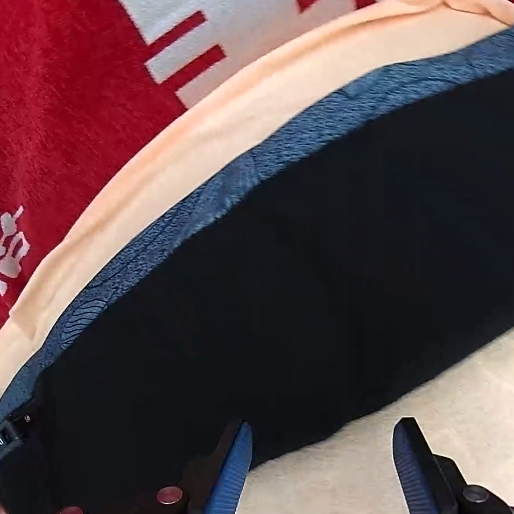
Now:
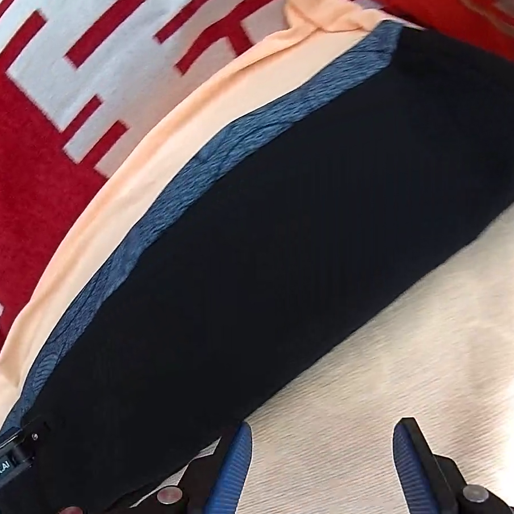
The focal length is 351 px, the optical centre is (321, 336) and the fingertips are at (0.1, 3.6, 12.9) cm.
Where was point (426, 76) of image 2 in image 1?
out of view
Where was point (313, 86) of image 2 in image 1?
[474, 55]
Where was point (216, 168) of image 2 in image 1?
[370, 108]
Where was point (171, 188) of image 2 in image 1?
[304, 119]
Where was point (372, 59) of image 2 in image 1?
out of view
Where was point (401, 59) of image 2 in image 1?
out of view
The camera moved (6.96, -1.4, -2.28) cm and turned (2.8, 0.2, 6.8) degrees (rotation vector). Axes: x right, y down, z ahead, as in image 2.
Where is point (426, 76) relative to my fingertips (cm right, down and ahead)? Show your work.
Same point in image 1: out of view, so can't triangulate
Depth by eye: about 13.5 cm
Right of the camera: about 5.3 cm
Down from the camera: about -13.2 cm
From the fingertips = (right, down, depth) - fingertips = (5.3, -13.2, 13.5) - (0.1, 3.6, 12.9) = (5.2, -16.8, 0.6) cm
Between the fingers? no
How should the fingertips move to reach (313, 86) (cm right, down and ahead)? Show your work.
Same point in image 1: (474, 55)
Lens distortion: too large to triangulate
Depth by eye: about 16.1 cm
Right of the camera: about -0.5 cm
Down from the camera: about -14.1 cm
From the fingertips = (right, down, depth) - fingertips = (-0.5, -14.1, 16.1) - (0.1, 3.6, 12.9) = (-0.6, -17.7, 3.2) cm
Between the fingers? no
